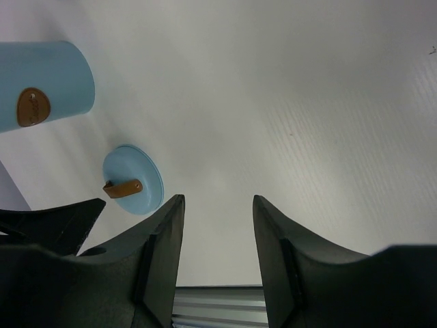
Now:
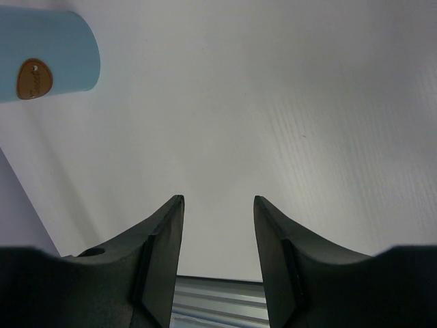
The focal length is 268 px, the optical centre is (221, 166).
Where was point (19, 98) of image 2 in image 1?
[20, 125]
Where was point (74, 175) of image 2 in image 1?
[78, 196]
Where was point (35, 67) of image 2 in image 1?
[33, 95]
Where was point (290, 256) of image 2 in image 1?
on the gripper
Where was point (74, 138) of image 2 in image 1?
[76, 160]
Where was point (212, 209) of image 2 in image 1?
[211, 217]
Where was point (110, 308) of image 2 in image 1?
on the gripper
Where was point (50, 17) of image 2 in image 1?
[45, 48]
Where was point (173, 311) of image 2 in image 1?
[184, 325]
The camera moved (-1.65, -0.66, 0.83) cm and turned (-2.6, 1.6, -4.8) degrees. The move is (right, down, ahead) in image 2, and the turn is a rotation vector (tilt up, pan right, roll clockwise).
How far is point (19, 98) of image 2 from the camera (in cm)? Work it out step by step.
Same point in image 1: (20, 125)
Lens distortion: small
With the camera's turn undone = (20, 125) rotated by (2.6, -1.6, 4.8) degrees = (11, 94)
Parallax in x = 11 - 19 = -8 px, too small to triangulate
Depth by eye ~ 30.9 cm
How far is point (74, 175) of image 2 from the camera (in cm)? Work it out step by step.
Same point in image 1: (78, 196)
Lens distortion: small
With the camera's turn undone = (78, 196) rotated by (2.6, -1.6, 4.8) degrees = (67, 172)
Parallax in x = 67 - 74 = -7 px, too small to triangulate
Depth by eye ~ 51.3 cm
